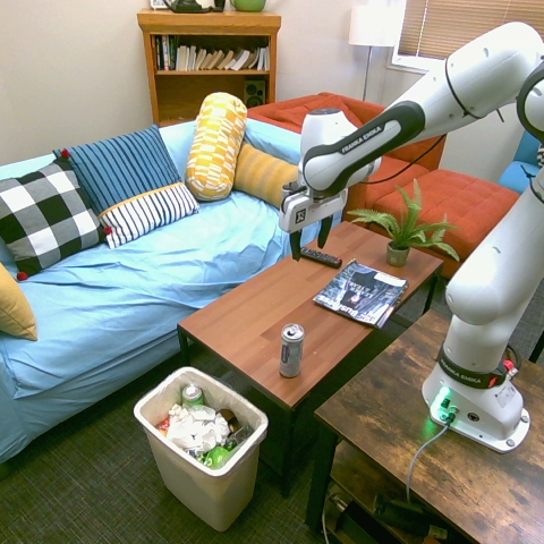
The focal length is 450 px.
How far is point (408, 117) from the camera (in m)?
0.71
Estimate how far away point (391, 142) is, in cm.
74.1
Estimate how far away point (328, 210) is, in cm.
106.4
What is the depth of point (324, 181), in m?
0.83
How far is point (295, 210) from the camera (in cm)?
98.0
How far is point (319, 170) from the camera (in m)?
0.83
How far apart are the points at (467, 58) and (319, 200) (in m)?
0.42
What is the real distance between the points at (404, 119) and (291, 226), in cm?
35.4
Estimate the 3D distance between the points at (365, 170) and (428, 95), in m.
0.20
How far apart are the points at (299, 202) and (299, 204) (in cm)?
0.5
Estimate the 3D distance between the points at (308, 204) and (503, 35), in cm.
48.0
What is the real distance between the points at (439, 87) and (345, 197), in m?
0.41
